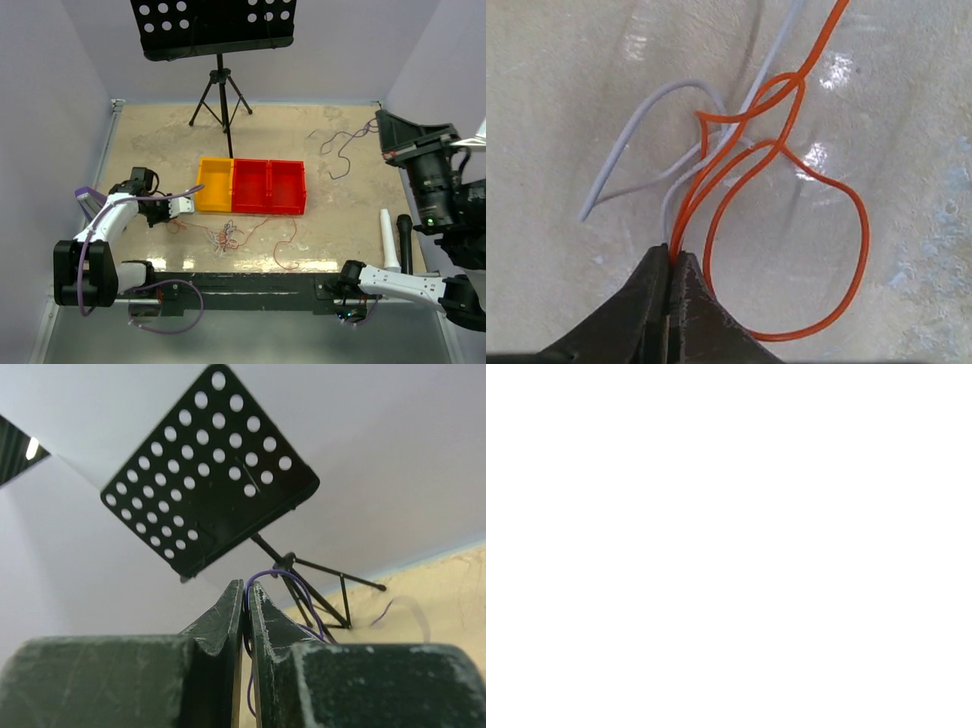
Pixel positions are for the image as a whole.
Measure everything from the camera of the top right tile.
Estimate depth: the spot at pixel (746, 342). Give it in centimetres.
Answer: That's 8.0 centimetres.
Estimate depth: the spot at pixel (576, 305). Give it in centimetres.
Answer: That's 18.3 centimetres.
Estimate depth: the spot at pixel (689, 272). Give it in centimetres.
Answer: That's 11.8 centimetres.
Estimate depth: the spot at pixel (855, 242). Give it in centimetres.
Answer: That's 17.0 centimetres.
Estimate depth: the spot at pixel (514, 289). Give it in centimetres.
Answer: That's 18.0 centimetres.
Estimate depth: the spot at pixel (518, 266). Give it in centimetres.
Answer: That's 17.6 centimetres.
